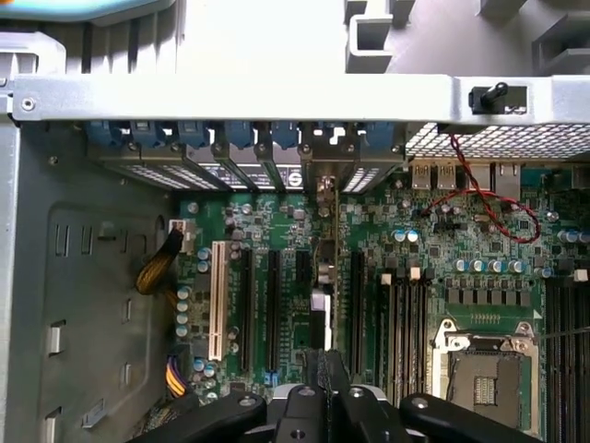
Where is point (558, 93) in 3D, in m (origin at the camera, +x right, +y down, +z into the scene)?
(0.090, -0.045, 0.123)

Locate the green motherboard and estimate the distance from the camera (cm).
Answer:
(277,221), 27.7 cm

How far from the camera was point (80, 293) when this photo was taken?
0.567ft

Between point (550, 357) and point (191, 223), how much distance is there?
0.924 ft

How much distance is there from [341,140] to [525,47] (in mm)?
232

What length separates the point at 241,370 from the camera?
0.890ft

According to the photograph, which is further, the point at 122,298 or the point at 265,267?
the point at 265,267

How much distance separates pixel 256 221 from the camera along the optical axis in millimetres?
277

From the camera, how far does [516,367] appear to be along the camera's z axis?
263mm

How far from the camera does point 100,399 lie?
0.190 meters

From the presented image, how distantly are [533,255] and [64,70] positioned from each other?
1.047 feet

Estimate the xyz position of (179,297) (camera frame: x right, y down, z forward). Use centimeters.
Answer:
(-8.5, 5.3, 26.9)

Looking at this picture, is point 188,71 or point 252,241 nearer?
point 252,241

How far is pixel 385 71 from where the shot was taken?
293 mm

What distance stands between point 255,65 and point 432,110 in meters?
0.216

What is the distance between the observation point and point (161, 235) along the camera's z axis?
0.266 m

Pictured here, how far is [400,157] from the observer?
166 millimetres

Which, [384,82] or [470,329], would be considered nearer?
[384,82]
